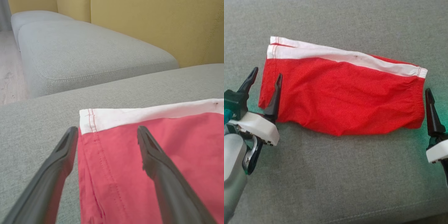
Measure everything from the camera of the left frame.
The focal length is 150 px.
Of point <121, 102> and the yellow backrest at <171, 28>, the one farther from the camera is the yellow backrest at <171, 28>.
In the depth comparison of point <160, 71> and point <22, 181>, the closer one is point <22, 181>.
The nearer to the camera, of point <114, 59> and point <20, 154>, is point <20, 154>.
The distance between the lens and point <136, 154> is 15cm.
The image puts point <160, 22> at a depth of 71cm.
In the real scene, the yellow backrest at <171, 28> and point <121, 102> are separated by 60cm, point to point.
